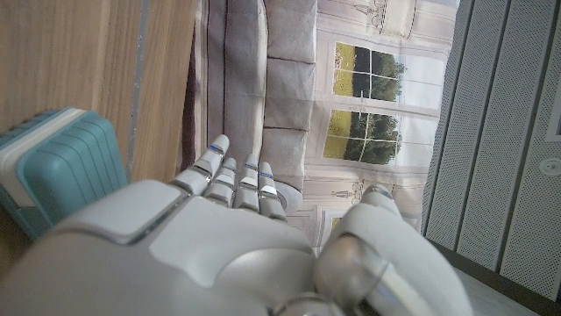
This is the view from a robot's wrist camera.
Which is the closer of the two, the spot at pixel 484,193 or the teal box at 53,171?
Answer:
The teal box at 53,171.
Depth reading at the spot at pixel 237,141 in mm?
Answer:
Approximately 602 mm.
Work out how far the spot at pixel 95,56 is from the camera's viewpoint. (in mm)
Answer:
Approximately 213 mm.
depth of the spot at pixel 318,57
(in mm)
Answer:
Approximately 589 mm.
